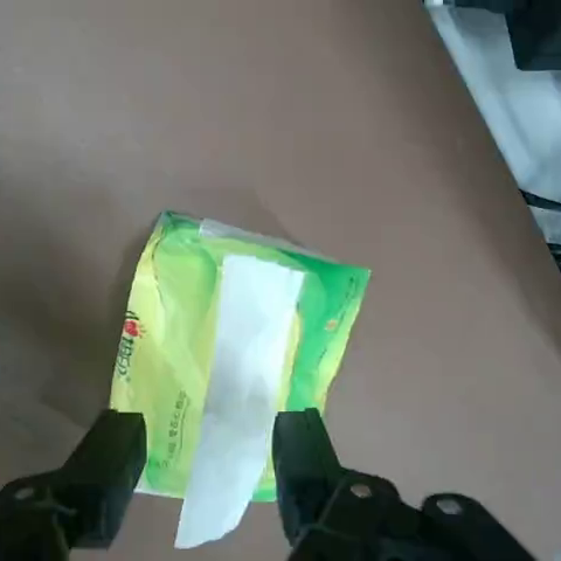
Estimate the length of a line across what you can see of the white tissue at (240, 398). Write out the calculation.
Actual span ~ 11.3 cm
Edges: (217, 537), (264, 262)
Span in pixels = sqrt((264 - 217)**2 + (537 - 262)**2) = 279 px
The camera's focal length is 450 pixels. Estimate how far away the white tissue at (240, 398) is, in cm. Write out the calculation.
Depth = focal length * actual span / span in pixels = 450 * 11.3 / 279 = 18.2 cm
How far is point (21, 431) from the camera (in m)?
0.233
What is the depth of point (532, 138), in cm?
33.4
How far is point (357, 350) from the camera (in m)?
0.303
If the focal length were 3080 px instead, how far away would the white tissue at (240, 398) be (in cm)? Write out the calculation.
Depth = focal length * actual span / span in pixels = 3080 * 11.3 / 279 = 124.7 cm
